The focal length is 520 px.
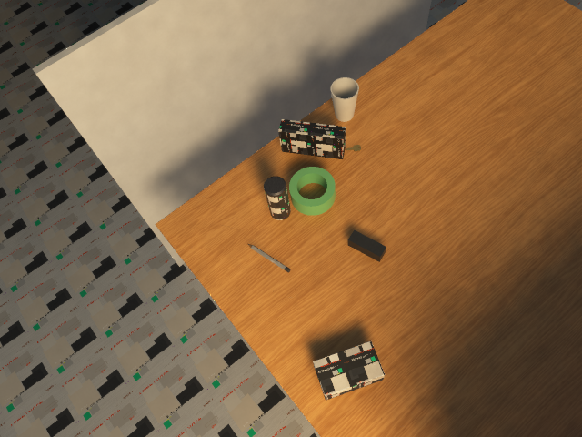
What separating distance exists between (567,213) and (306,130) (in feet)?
2.184

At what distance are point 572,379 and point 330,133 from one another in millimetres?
767

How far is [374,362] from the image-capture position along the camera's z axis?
1.065 m

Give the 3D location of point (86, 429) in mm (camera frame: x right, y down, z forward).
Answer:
(-757, 781, 1912)

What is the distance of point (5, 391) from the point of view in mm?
2002

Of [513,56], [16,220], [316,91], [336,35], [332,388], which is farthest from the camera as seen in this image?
[16,220]

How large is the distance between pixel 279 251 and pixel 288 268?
0.175 feet

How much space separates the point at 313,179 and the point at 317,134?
4.60 inches

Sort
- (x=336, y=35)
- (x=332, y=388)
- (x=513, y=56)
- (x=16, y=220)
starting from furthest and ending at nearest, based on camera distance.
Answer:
(x=16, y=220) → (x=336, y=35) → (x=513, y=56) → (x=332, y=388)

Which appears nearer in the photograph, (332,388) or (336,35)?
(332,388)

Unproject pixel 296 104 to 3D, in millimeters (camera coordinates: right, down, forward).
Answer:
(22, -424, 1914)

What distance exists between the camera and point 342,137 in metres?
1.289

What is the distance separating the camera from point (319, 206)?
1.264 metres

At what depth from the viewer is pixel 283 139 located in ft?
4.415

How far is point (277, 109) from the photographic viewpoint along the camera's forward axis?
6.098 feet

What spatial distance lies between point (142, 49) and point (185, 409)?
129.0 cm

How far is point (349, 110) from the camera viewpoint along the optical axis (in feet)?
4.524

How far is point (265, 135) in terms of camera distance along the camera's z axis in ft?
6.305

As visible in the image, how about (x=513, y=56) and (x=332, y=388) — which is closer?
(x=332, y=388)

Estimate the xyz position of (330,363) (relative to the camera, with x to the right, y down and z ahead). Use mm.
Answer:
(82, 302, 1072)

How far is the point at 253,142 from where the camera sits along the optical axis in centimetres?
190.0

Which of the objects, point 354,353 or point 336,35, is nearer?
point 354,353

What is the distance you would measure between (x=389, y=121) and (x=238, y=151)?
65.6 cm
